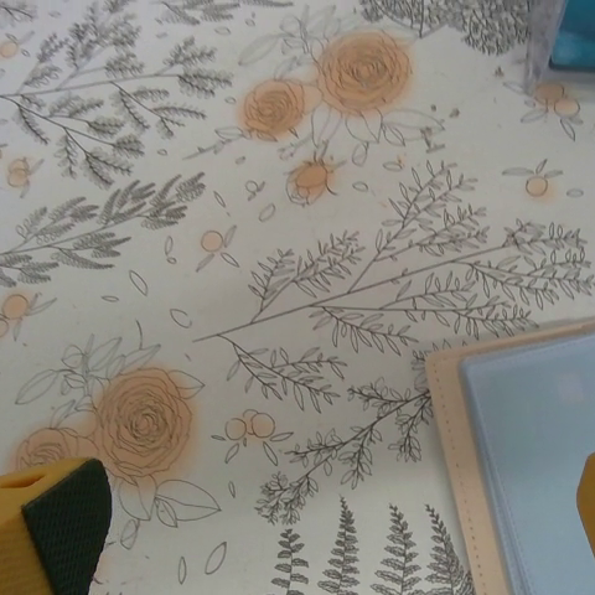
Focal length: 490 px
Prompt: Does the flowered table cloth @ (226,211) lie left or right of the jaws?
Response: Left.

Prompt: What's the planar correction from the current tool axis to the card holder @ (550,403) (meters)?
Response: 0.076 m to the right, then 0.038 m down.

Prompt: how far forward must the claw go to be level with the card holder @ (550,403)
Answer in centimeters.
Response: 7.3 cm.

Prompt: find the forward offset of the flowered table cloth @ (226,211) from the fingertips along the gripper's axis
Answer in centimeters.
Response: 13.1 cm.

